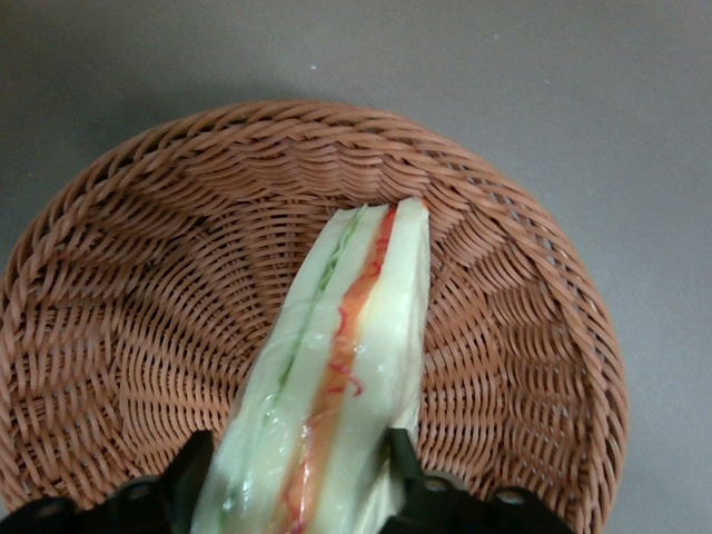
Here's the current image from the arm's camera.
<question>What's the depth to the spot at column 476, row 446?</question>
<answer>23.5 cm.</answer>
<question>Distance of the spot at column 208, row 225 from the lens?</question>
<answer>22.0 cm.</answer>
<question>Find the depth of the spot at column 109, row 59.</question>
<answer>22.1 cm.</answer>
<question>Using depth, how far is the spot at column 6, row 199 from the spot at column 109, row 59?</question>
<answer>9.7 cm.</answer>
<question>is the spot at column 654, row 109 closer than 30 cm to the camera</question>
<answer>Yes.</answer>
<question>I'd like the distance from the camera to the spot at column 6, row 199.</question>
<answer>23.6 cm.</answer>
